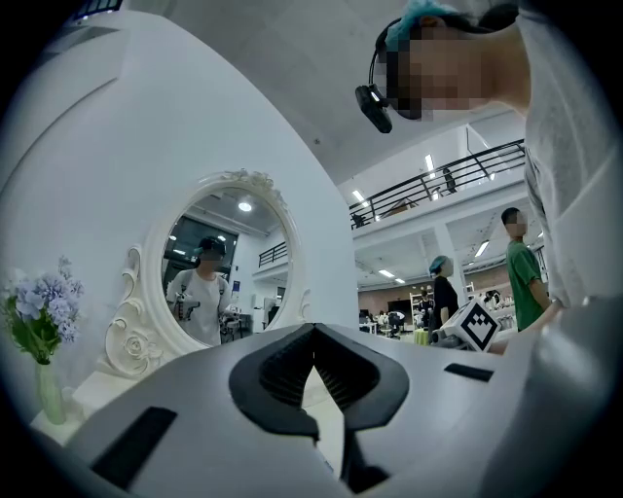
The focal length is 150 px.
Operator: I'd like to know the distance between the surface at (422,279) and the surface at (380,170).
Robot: Close to 16.4 feet.
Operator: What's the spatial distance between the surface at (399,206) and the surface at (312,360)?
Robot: Close to 11.7 feet.
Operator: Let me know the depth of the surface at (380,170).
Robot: Looks like 13.0 feet.
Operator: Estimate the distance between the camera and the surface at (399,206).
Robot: About 9.5 feet.
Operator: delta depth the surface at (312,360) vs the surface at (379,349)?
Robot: The surface at (312,360) sits 0.1 feet further back.
